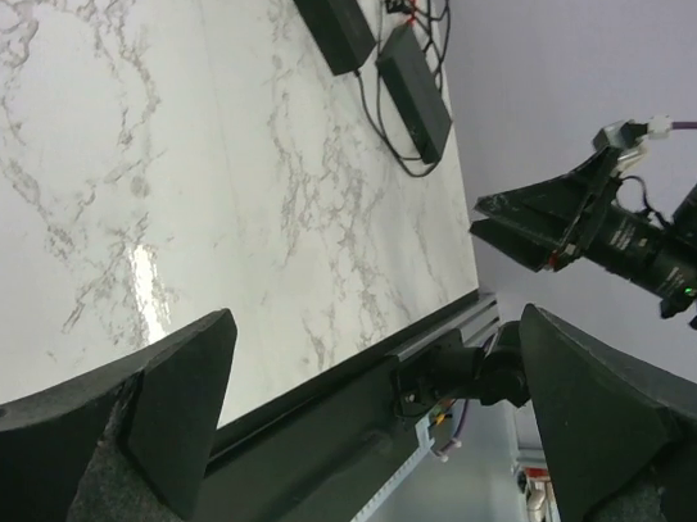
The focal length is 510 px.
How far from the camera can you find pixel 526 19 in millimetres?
794

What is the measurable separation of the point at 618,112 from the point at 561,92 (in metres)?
0.092

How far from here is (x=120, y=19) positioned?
1.058 feet

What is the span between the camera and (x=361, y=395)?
49.4cm

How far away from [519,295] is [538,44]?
42.2 centimetres

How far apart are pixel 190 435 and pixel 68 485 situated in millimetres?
44

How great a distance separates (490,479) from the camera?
2.508 ft

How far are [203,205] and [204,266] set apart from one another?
4.3cm

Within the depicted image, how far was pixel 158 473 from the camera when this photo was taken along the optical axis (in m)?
0.101

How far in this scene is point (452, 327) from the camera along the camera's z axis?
2.331ft

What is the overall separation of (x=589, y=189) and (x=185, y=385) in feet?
1.291

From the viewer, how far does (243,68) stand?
411 millimetres

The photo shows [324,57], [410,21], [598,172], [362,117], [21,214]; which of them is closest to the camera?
[21,214]

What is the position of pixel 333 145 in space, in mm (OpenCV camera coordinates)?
(-15, -117, 511)

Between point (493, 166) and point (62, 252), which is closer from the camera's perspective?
point (62, 252)

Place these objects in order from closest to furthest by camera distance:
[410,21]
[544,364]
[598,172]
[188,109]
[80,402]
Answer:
1. [80,402]
2. [544,364]
3. [188,109]
4. [598,172]
5. [410,21]

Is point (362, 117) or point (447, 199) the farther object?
point (447, 199)

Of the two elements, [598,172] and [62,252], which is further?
[598,172]

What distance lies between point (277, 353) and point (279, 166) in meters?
0.158

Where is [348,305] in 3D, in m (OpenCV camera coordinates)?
(0.000, 0.044, 0.501)

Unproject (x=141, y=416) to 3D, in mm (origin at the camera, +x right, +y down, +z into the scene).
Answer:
(-38, 28, 94)

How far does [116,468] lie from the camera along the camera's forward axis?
0.086 m

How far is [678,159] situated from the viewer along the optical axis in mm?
722
